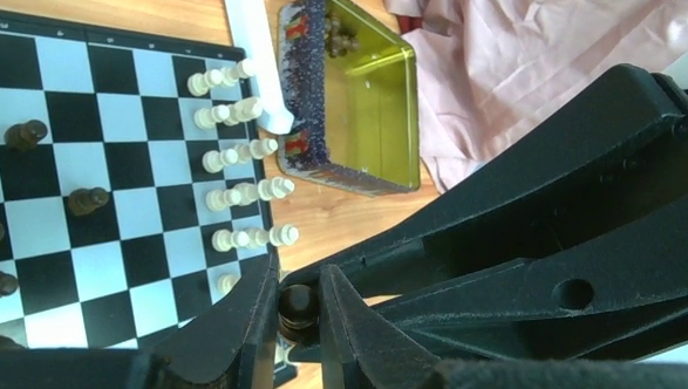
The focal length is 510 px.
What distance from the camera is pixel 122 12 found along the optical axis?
350 mm

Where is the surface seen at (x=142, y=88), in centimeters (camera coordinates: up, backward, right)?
(7.3, -33.7, -13.8)

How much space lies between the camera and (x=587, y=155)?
0.15m

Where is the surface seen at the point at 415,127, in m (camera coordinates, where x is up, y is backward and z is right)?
(0.077, -0.593, 0.080)

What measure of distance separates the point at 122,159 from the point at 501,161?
249mm

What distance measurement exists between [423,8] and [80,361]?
0.70m

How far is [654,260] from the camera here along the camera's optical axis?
0.13 metres

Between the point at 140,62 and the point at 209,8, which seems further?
the point at 209,8

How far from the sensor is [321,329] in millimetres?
116

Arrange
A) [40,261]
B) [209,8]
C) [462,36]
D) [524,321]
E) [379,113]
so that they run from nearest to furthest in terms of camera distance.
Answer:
[524,321] → [40,261] → [209,8] → [379,113] → [462,36]

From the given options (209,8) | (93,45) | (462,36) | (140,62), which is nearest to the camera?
(93,45)

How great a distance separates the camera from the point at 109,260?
30.1 centimetres

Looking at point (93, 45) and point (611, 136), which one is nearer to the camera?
point (611, 136)

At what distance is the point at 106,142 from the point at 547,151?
0.863 ft

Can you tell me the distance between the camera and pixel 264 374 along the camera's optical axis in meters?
0.10

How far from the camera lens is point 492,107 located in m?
0.68

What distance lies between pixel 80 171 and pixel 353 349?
27.0cm

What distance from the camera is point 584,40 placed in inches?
24.37

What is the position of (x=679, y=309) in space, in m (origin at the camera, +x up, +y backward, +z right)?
(-0.030, -0.135, 0.085)

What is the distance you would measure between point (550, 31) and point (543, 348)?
54.9 cm

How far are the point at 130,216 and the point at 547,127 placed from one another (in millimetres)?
259

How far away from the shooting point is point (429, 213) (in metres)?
0.16

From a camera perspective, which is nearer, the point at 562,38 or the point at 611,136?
the point at 611,136
